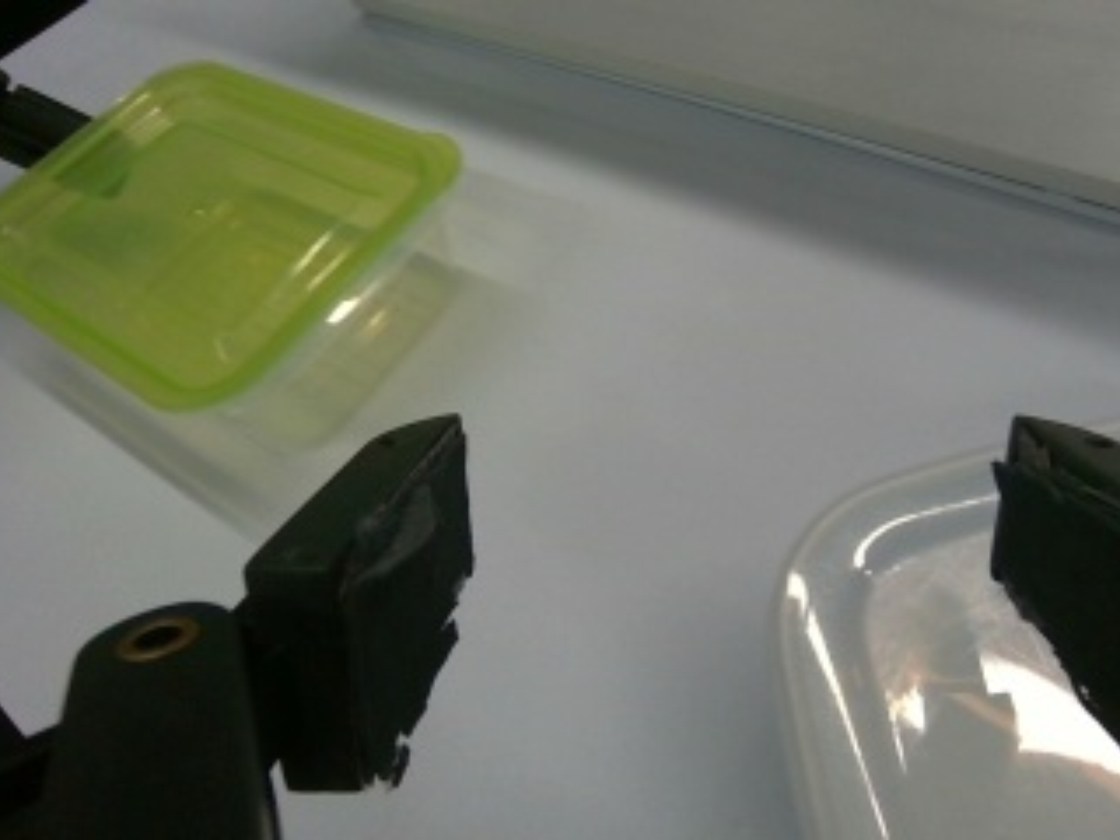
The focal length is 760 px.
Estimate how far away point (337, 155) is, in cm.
25.0
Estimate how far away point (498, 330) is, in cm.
25.5
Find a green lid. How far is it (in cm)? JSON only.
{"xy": [285, 180], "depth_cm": 25.2}
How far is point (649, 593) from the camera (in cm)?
19.9
